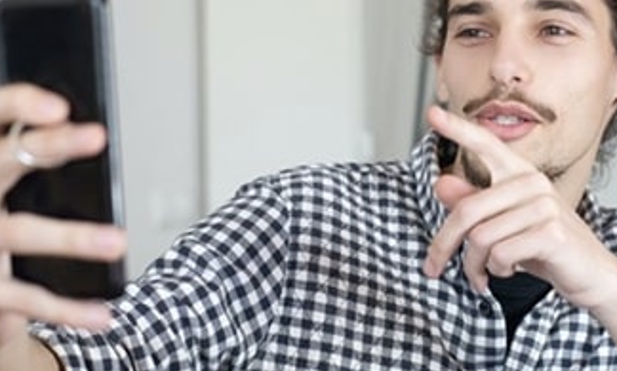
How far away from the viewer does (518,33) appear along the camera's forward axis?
46.1 inches

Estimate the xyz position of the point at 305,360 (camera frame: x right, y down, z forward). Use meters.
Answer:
(0.00, 0.15, 1.09)

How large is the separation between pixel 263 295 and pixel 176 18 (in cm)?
117

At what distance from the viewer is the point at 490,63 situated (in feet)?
3.81

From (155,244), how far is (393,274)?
1.08m

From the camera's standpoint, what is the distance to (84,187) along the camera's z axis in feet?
2.03

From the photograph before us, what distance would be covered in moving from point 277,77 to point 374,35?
0.44 metres

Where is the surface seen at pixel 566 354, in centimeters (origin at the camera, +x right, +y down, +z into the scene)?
(22, 15, 111)

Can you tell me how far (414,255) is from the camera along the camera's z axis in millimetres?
1143

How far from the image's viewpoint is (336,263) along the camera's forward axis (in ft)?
3.71

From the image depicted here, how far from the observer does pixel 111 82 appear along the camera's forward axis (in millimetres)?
609

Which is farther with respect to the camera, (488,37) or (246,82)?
(246,82)

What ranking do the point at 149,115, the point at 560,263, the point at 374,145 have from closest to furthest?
the point at 560,263 → the point at 149,115 → the point at 374,145

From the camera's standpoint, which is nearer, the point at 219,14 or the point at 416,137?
the point at 219,14

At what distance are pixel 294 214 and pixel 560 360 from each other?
26cm

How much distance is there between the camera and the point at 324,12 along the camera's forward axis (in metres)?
2.32

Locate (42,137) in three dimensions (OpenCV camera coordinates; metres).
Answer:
(-0.12, -0.02, 0.58)

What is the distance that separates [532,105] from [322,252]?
0.23 metres

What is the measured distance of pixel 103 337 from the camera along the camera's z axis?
2.94 ft

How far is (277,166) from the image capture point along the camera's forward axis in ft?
7.49

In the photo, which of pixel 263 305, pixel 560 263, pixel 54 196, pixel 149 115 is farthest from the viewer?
pixel 149 115

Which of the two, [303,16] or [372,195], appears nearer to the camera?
[372,195]

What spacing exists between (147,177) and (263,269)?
1.06m
